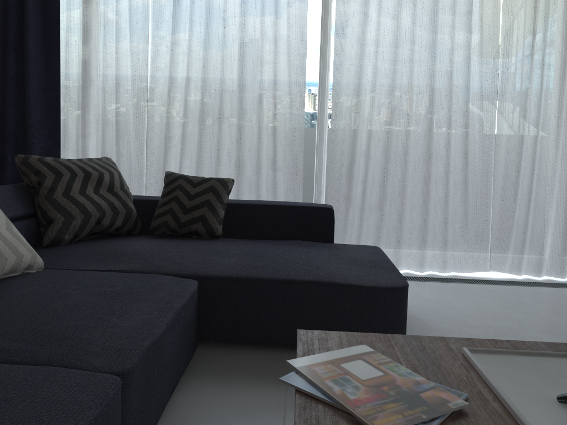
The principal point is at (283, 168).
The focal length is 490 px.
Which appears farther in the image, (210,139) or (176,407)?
(210,139)

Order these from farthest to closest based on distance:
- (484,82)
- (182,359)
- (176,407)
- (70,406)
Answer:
(484,82) → (182,359) → (176,407) → (70,406)

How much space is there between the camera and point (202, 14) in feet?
11.3

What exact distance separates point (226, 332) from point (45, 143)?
2.21m

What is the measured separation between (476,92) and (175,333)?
104 inches

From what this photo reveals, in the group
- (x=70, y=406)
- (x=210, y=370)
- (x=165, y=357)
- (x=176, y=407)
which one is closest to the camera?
(x=70, y=406)

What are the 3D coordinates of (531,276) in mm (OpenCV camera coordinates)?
(1719, 748, 3385)

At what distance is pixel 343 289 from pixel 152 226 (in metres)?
1.17

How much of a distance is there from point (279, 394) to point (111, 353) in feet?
2.15

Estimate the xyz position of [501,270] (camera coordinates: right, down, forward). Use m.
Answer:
(1.49, 0.69, 3.34)

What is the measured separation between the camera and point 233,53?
345 cm

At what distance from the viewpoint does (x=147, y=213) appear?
2814mm

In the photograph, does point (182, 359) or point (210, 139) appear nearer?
point (182, 359)

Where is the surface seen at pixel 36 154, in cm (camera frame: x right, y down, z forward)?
(-172, -10, 341)

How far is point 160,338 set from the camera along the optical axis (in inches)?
53.6

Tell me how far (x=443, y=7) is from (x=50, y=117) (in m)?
2.82

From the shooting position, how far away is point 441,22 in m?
3.34

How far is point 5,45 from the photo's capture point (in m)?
3.39

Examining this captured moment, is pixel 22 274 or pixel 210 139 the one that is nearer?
pixel 22 274

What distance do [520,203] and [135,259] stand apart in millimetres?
2586

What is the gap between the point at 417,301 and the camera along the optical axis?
2712 millimetres

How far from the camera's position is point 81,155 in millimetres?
3452

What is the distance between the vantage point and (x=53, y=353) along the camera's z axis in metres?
1.17
